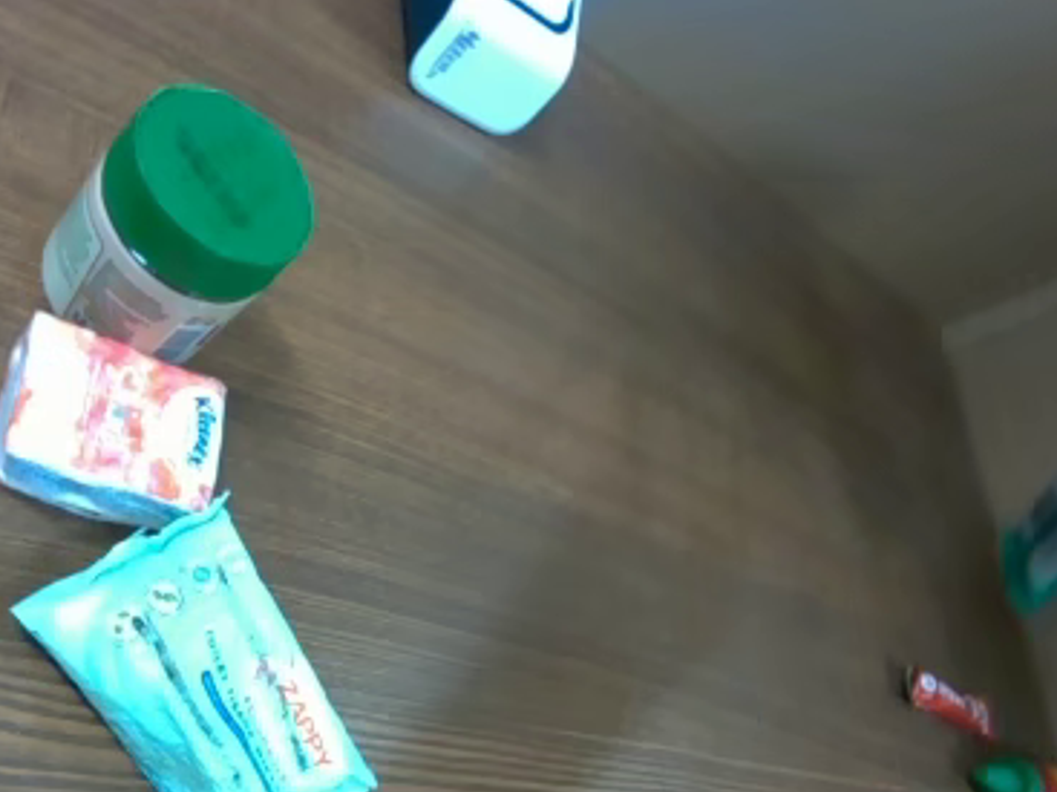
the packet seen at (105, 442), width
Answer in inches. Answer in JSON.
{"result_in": 2.9}
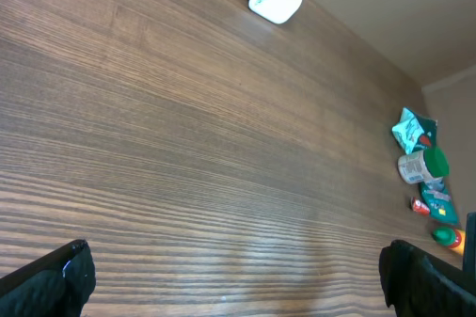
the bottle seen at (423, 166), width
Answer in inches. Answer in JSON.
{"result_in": 2.5}
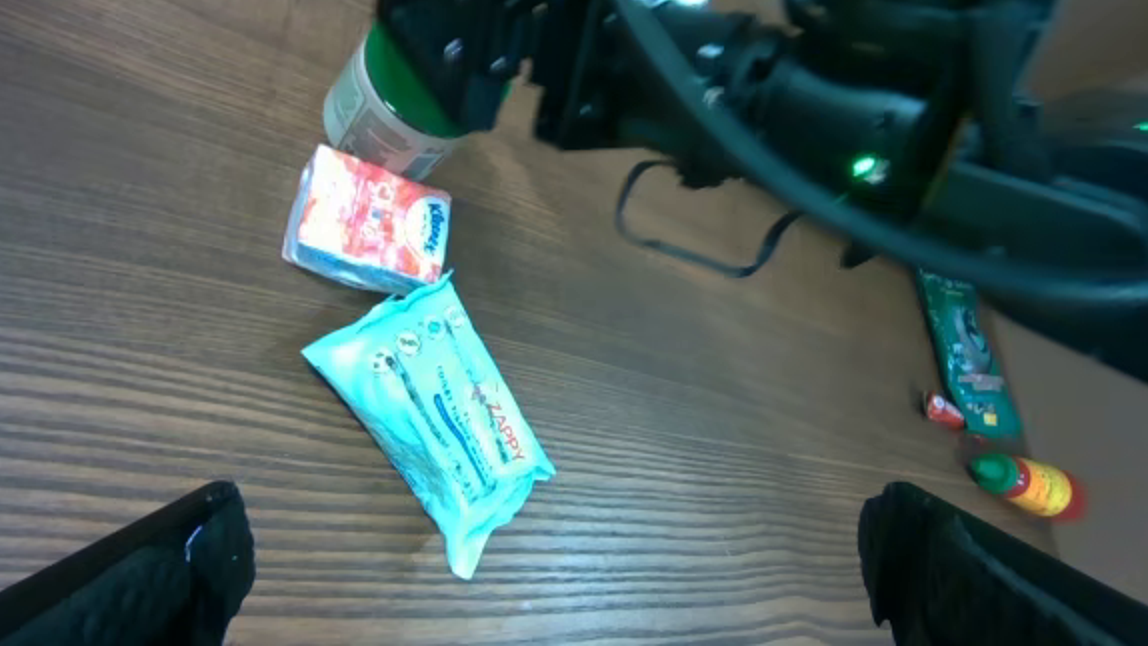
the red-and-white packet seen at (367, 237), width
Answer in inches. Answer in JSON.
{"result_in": 2.8}
